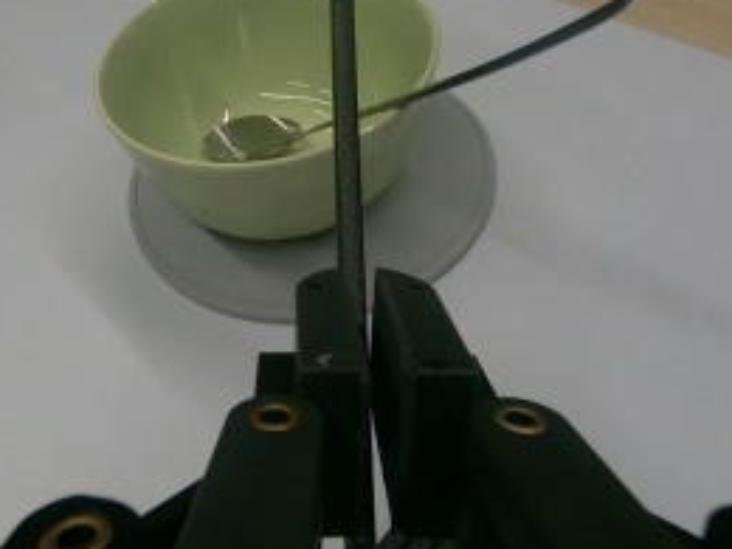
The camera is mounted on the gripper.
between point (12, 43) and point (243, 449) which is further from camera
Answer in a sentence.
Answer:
Point (12, 43) sits farther back.
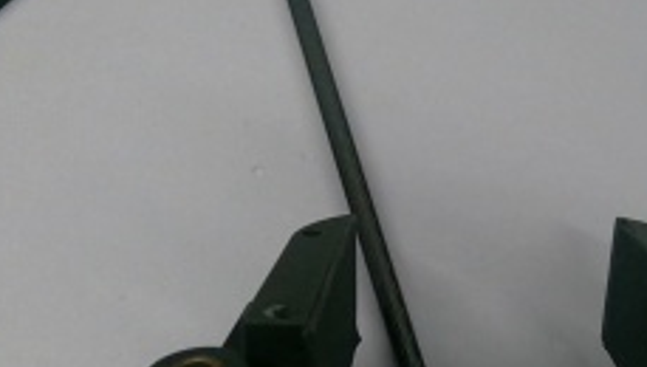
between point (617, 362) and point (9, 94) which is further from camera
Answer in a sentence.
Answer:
Point (9, 94) sits farther back.
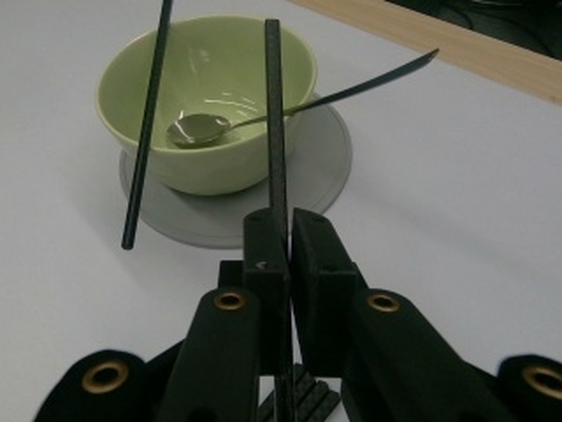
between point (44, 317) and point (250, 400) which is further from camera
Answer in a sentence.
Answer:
Point (44, 317) sits farther back.
